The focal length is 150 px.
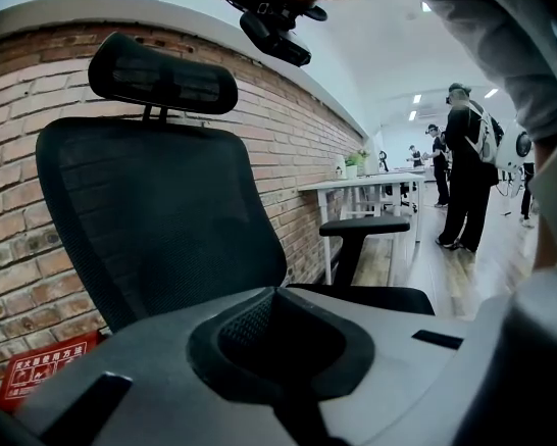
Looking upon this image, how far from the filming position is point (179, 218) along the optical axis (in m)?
0.301

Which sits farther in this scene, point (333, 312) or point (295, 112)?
point (295, 112)

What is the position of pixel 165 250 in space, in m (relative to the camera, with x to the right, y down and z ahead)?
(-0.224, 0.058, 0.264)

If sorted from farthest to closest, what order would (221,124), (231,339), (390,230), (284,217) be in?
1. (284,217)
2. (221,124)
3. (390,230)
4. (231,339)

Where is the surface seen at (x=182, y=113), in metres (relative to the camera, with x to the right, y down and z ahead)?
(-0.322, -0.363, 0.390)

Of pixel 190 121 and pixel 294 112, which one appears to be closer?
pixel 190 121

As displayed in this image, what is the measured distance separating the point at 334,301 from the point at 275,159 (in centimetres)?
76.2

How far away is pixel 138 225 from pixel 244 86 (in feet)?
2.483

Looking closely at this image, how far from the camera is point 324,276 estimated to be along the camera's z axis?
1119 millimetres

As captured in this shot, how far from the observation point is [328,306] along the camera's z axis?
0.079 m

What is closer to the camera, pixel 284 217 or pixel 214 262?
pixel 214 262

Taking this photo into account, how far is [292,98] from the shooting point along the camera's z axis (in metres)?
0.877

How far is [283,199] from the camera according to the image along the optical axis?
0.782 metres

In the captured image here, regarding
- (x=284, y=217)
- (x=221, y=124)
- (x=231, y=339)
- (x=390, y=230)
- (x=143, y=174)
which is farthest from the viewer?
(x=284, y=217)

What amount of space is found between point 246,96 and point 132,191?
662 mm

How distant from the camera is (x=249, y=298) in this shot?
90 mm

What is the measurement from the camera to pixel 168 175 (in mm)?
299

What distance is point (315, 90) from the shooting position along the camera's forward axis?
101.4cm

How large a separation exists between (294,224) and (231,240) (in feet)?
1.683

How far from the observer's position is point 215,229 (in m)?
0.360

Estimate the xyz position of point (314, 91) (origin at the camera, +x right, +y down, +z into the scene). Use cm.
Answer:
(31.6, -111.2, 103.2)

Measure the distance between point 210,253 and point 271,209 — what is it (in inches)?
16.70

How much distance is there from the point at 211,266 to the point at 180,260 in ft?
0.238
